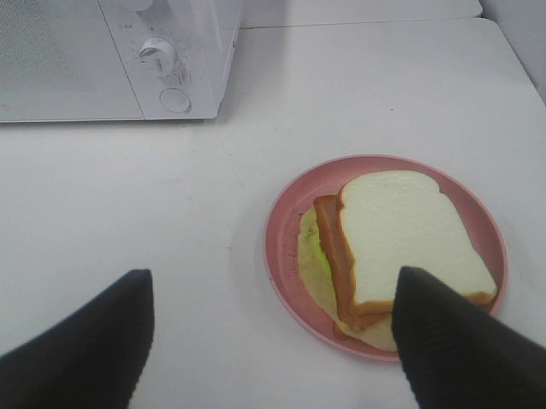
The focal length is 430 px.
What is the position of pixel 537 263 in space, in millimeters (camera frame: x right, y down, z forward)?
(237, 68, 388)

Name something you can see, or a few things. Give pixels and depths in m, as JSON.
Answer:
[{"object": "pink plate", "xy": [286, 217], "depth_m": 0.423}, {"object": "sandwich", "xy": [401, 247], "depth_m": 0.345}, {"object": "bare table", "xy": [171, 213], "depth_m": 0.459}]

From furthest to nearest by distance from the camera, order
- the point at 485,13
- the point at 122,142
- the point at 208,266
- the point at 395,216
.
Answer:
1. the point at 485,13
2. the point at 122,142
3. the point at 208,266
4. the point at 395,216

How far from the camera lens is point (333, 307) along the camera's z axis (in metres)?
0.347

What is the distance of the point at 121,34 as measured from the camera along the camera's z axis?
1.470ft

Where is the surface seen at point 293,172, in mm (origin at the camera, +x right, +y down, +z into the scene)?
(23, -18, 484)

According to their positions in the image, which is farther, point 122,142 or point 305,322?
point 122,142

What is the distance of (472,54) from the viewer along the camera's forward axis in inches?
24.01

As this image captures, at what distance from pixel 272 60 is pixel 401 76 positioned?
0.186 m

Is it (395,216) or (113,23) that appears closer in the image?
(395,216)

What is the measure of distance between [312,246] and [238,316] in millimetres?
90

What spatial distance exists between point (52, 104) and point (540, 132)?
1.910 feet

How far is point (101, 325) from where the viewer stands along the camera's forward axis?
0.284 ft

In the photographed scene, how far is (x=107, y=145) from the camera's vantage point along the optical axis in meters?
0.539

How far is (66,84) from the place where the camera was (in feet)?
1.655

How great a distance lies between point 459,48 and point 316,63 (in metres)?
0.207

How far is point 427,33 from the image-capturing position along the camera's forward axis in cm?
65.4

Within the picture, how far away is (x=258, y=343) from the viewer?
1.176ft
